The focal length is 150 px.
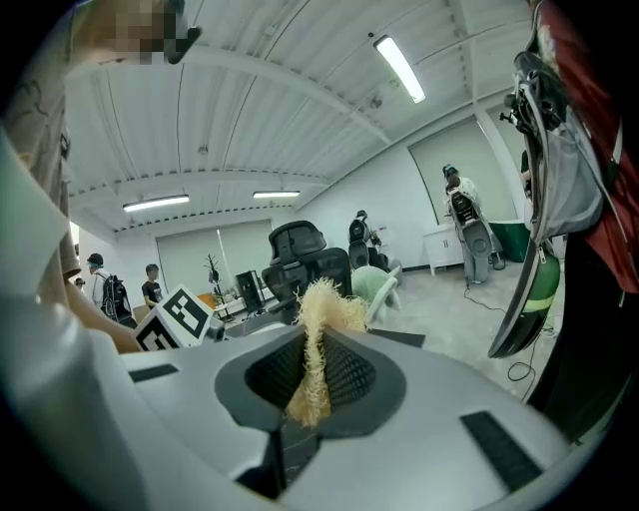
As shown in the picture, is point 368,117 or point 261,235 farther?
point 261,235

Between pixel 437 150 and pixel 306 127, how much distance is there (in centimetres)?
245.7

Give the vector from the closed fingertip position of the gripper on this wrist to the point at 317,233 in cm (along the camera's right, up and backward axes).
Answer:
(0.2, 14.8, -64.8)

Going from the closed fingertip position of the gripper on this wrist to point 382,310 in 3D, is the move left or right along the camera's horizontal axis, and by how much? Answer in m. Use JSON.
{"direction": "right", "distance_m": 0.409}

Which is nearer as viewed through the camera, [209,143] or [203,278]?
[209,143]

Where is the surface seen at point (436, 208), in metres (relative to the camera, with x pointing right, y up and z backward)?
(2.286, 0.842, -2.398)

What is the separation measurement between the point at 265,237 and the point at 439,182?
4556 millimetres

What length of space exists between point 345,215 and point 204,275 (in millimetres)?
4035

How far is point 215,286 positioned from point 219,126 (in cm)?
349.6

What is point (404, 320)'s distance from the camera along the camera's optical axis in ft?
4.68

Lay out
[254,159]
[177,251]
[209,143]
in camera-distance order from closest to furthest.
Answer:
1. [209,143]
2. [254,159]
3. [177,251]

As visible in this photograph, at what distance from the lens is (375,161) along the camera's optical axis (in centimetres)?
298.6

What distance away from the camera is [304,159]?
9.172 feet

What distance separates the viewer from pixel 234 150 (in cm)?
190.2

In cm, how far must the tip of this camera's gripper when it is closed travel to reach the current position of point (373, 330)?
34.8

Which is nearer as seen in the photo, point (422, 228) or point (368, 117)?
point (368, 117)

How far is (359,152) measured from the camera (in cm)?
299.4

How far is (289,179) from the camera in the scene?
319.5 cm

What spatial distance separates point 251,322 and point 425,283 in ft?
8.02

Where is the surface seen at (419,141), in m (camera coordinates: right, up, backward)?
(2.033, 2.209, -2.260)

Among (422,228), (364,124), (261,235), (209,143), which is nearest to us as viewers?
(209,143)

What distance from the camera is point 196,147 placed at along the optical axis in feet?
4.91

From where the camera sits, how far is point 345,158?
3138 mm

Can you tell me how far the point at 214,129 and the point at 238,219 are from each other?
2854 mm

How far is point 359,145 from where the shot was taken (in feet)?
8.95

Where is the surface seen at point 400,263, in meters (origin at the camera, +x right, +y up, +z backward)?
(1.654, -0.243, -2.777)

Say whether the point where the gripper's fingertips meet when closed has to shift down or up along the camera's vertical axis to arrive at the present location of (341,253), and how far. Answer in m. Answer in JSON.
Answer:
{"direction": "up", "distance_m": 0.048}
